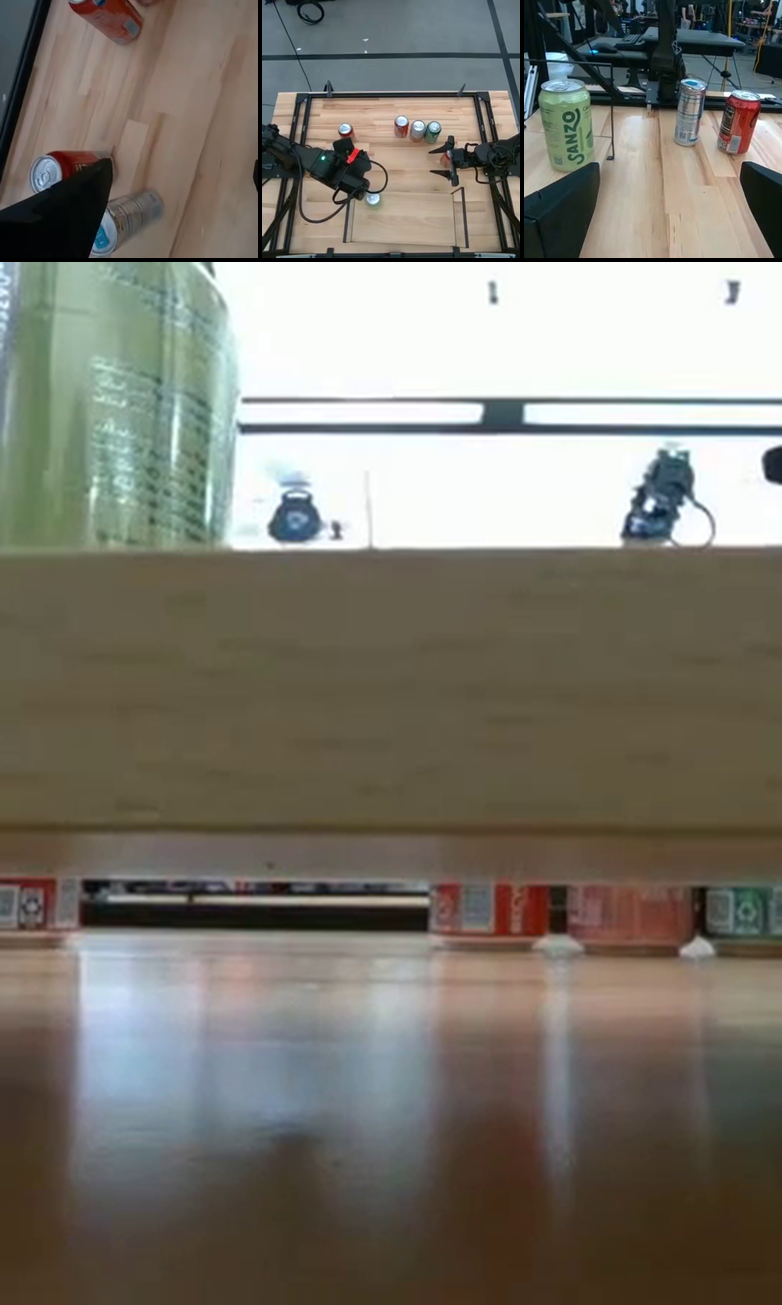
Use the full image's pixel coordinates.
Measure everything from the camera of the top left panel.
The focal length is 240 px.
Forward gap along the approach axis between gripper tips and the silver-blue can @ <127, 215>? -> 121 mm
how far to strafe and how far to raise or lower to aim at the silver-blue can @ <127, 215> -> left: 52 mm; down: 126 mm
